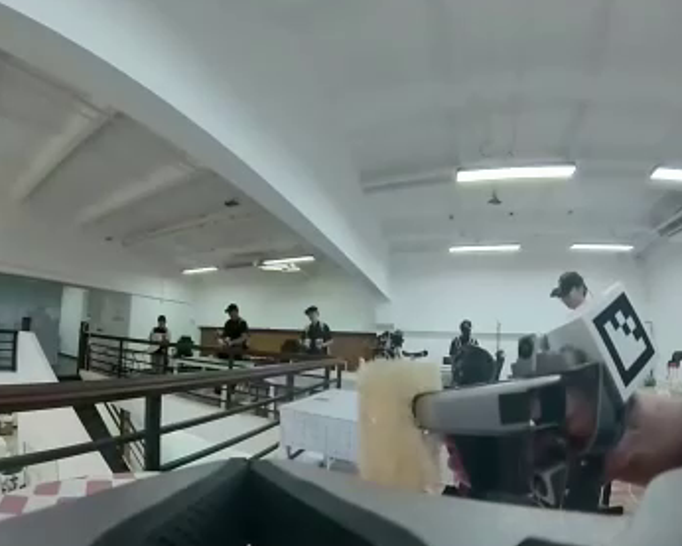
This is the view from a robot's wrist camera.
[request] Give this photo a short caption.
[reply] Gripper at work in a large white hall
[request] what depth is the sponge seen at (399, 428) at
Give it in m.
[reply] Approximately 0.18 m
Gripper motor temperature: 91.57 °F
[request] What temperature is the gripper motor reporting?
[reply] 91.57 °F
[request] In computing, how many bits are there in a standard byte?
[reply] Eight bits
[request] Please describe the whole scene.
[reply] A gripper device with a pale yellow block at its tip is seen close up in a large white room with ceiling lights. Behind it are dark metal railings, and several people, some wearing caps, stand farther back.
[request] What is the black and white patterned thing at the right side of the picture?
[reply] It is a square marker with a blocky black and white pattern, like those used for tracking.
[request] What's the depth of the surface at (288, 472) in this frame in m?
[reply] Approximately 0.09 m
